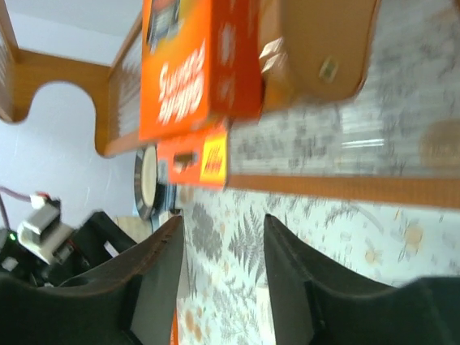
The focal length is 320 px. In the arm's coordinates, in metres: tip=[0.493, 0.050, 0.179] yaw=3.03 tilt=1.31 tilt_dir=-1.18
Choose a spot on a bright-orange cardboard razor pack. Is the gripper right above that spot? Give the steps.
Bright-orange cardboard razor pack: pixel (202, 78)
Going straight down, the gripper lands at: (420, 223)
Error right in the picture ≈ 0.029 m, after correcting for the viewing angle (in raw pixels, the point is left of the landing spot)
Error up in the picture ≈ 0.053 m
Picture right, in the arm's axes = (cos(yaw), sin(yaw)) = (cos(3.03), sin(3.03)) = (-0.994, 0.111)
Picture up, in the arm's axes = (-sin(yaw), cos(yaw)) = (-0.111, -0.994)
Move = error right × picture right + error up × picture up = 0.029 × (-0.994, 0.111) + 0.053 × (-0.111, -0.994) = (-0.035, -0.049) m
Goal = tip + move = (0.493, 0.050) + (-0.035, -0.049) = (0.458, 0.001) m
Distance to move = √((-0.035)² + (-0.049)²) = 0.060 m
Lined up (within 0.02 m)? 0.060 ≥ 0.02, so no
